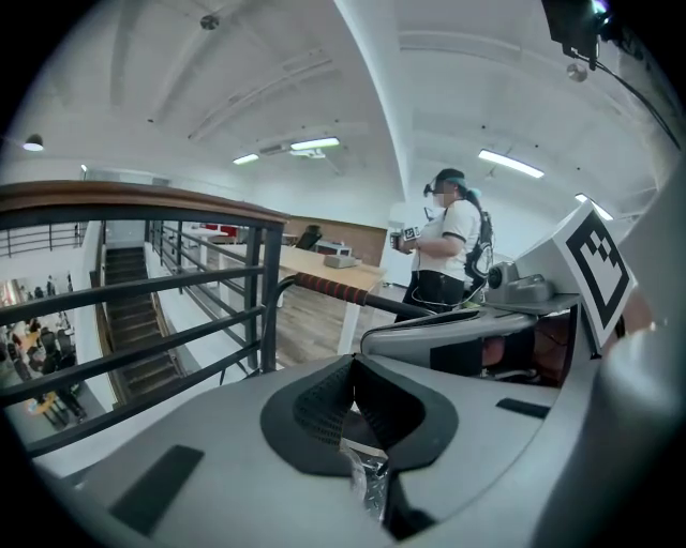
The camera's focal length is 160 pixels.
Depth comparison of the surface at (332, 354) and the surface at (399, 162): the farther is the surface at (399, 162).
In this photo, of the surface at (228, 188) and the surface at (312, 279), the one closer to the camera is the surface at (312, 279).
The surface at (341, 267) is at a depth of 3.5 feet.
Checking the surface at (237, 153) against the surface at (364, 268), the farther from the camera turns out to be the surface at (237, 153).
